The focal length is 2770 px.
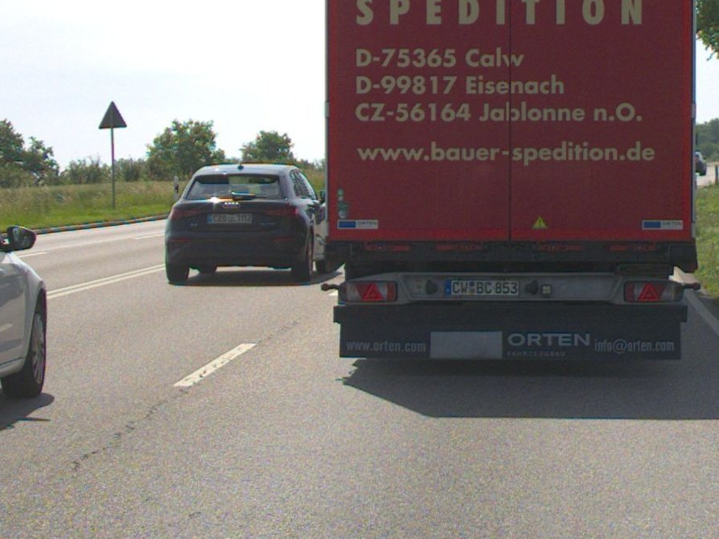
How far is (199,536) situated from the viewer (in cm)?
1121

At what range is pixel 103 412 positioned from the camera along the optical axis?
16.4 meters

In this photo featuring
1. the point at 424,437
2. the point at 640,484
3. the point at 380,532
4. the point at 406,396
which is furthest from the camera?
the point at 406,396

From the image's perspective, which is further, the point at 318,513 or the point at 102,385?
the point at 102,385

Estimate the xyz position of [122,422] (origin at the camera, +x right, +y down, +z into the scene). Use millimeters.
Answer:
(-1343, 861, 15859)

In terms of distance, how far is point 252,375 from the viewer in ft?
62.7

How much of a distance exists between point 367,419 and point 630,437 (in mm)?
1716

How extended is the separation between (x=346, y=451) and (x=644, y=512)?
114 inches

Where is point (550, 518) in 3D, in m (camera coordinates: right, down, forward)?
(0.81, 1.04, 11.71)

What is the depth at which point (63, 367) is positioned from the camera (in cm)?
1982

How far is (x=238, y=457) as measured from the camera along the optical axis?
46.2ft

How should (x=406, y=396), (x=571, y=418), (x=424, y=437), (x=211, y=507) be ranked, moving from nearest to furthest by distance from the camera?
1. (x=211, y=507)
2. (x=424, y=437)
3. (x=571, y=418)
4. (x=406, y=396)

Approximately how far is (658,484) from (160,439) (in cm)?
314

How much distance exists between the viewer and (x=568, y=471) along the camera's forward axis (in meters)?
13.5

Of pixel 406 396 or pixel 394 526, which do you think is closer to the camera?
pixel 394 526

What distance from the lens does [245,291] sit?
30783mm

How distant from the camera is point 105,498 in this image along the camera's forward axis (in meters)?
12.4

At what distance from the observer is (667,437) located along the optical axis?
1508cm

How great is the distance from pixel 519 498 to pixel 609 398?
5.42m

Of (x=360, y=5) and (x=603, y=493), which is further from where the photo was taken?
(x=360, y=5)

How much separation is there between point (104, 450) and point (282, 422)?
171 cm

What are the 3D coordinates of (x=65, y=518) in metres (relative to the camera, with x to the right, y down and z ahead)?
(-1.23, 1.04, 11.74)

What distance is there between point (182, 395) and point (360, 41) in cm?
266
